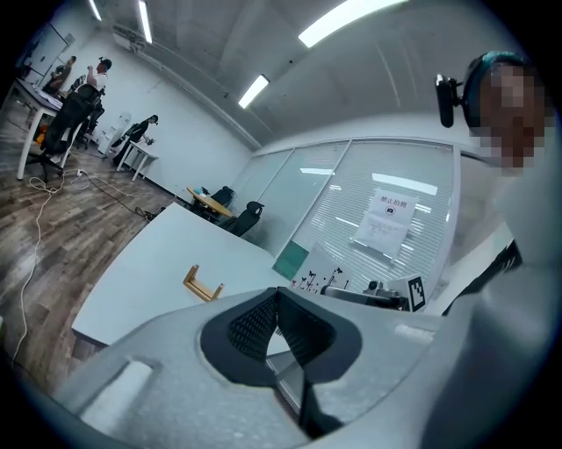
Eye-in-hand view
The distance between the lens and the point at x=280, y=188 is 195.4 cm.
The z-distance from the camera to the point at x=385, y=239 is 76.0 cm.
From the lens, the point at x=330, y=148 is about 163.5 cm away.
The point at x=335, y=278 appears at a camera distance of 18.9 cm.
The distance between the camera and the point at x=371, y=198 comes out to 96.4 cm.
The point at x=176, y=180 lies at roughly 339.9 cm from the camera.
